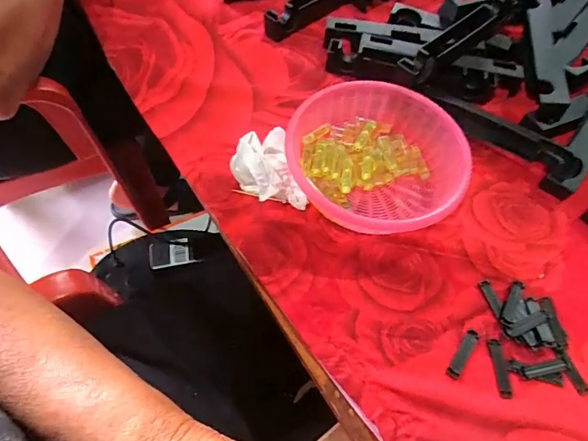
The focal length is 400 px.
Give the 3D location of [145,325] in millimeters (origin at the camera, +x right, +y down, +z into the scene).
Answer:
(-145, 102, 390)

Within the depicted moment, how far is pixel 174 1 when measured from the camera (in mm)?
521

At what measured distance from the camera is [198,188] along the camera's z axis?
0.38 m

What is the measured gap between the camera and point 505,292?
1.178 feet

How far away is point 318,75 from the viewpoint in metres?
0.48

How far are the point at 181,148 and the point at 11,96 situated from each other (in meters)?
0.16

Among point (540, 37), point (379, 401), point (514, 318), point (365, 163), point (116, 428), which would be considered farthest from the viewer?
point (540, 37)

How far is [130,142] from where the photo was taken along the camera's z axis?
65.5 centimetres

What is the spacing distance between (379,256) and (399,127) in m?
0.16

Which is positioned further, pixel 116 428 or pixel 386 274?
pixel 386 274

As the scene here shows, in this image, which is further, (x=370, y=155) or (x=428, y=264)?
(x=370, y=155)

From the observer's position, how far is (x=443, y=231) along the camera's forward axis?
14.94 inches

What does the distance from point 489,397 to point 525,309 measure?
86 millimetres

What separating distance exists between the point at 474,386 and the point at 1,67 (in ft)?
1.63

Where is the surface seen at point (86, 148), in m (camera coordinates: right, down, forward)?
(-0.293, -0.101, 0.564)

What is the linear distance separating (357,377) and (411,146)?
24.3 centimetres

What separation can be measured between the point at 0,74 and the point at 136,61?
134 millimetres

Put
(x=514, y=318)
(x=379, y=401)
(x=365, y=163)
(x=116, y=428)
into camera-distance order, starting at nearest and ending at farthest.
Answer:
(x=116, y=428), (x=379, y=401), (x=514, y=318), (x=365, y=163)

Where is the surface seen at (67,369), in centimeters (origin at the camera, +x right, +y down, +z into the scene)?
(-11.6, 7.6, 20.4)

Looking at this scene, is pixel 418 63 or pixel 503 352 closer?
pixel 503 352

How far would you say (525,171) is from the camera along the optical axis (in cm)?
42.7

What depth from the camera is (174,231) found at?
757 millimetres

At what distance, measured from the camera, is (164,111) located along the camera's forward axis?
0.43 metres
